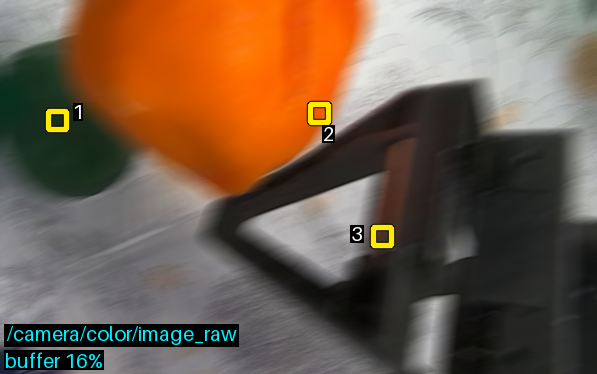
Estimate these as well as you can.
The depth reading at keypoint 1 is 181 millimeters.
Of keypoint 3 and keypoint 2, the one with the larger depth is keypoint 3.
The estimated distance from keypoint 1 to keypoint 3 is 140 millimeters.
